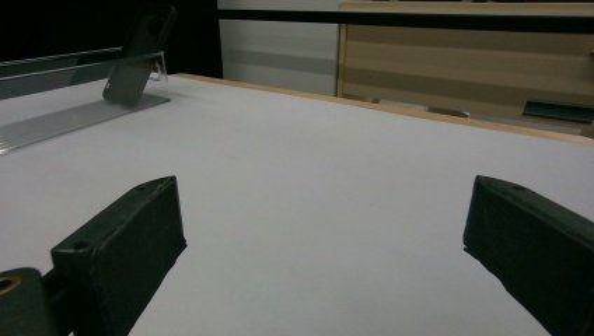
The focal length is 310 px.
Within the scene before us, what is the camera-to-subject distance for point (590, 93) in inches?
41.93

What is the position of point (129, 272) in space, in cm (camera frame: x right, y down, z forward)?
(-3.7, 2.3, 6.7)

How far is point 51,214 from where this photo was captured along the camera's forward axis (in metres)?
0.231

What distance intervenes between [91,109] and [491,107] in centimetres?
138.3

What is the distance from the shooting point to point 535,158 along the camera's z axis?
30.0cm

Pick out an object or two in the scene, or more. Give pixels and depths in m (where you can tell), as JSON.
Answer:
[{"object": "case", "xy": [139, 52]}, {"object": "stand", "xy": [70, 116], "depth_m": 0.365}]

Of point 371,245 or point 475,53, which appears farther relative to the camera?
point 475,53

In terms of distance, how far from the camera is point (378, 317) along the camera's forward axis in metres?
0.155

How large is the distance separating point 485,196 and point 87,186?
0.969 feet

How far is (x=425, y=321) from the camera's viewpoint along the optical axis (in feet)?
0.499

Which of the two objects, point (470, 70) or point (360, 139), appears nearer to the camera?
point (360, 139)

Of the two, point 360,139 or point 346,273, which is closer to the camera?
point 346,273

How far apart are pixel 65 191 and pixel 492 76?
4.615 ft

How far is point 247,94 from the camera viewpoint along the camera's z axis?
507 millimetres

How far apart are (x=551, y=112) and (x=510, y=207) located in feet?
4.665

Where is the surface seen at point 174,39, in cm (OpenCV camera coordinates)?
(-56.2, -59.1, 139.8)

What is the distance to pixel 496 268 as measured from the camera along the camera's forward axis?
3.39 inches

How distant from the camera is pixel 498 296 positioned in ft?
0.539
